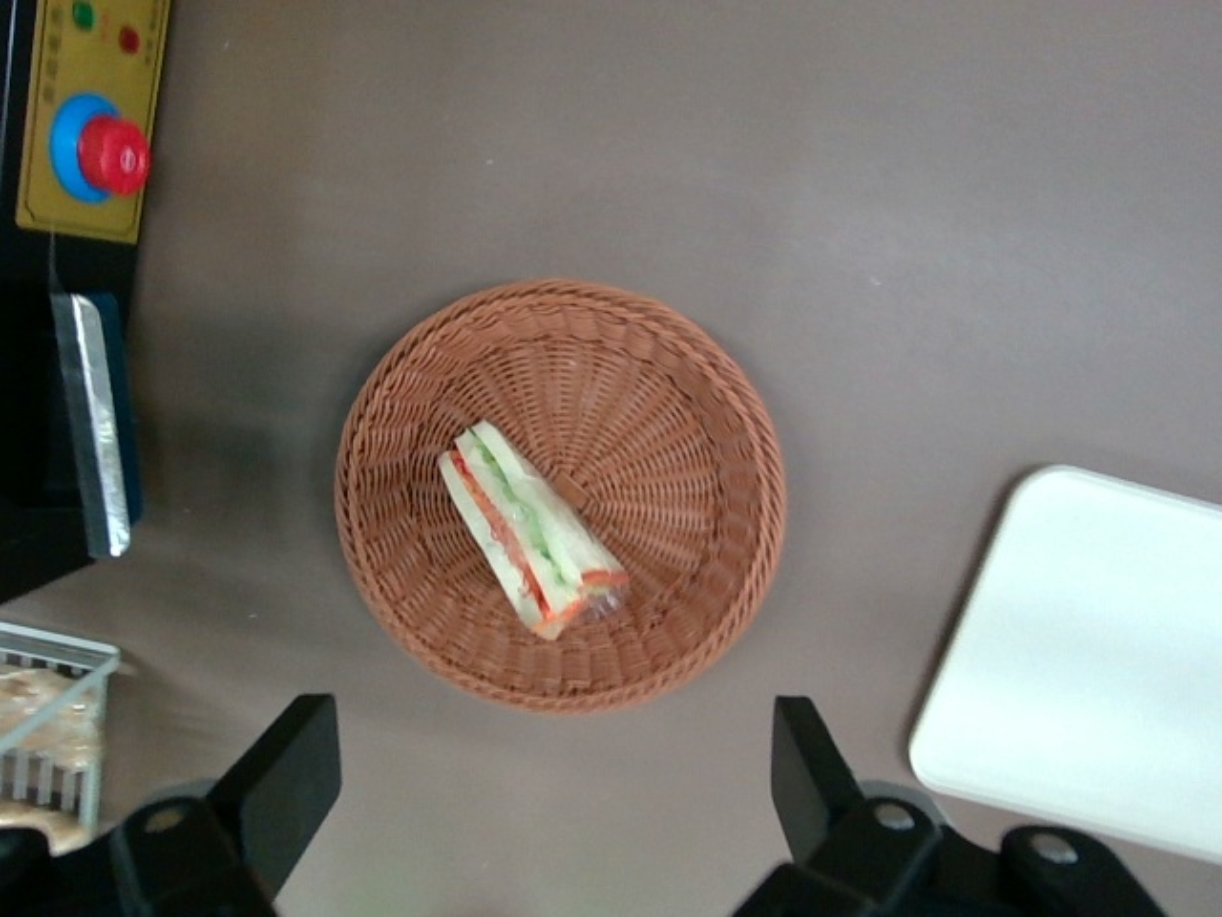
For a 20 centimetres opening, is the basket narrow enough? (Y/N) N.
Can you tell how far the sandwich is from the camera (centimeters)? Roughly is fine. Tell me briefly. Somewhere near 44 centimetres.
From where this photo was taken, how far away is the basket (centimeters)? Roughly is fine. Tell me briefly. 49 centimetres from the camera.
